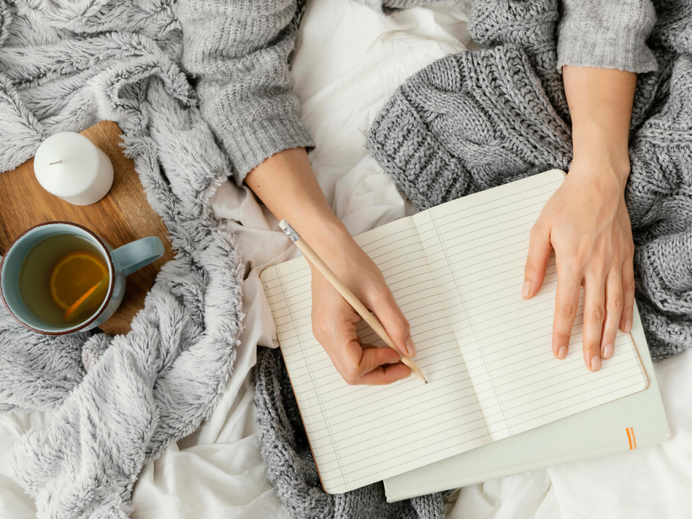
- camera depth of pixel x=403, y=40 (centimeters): 62
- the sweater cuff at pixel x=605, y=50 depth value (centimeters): 57
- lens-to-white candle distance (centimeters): 50
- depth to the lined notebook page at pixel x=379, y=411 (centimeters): 52
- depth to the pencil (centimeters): 46
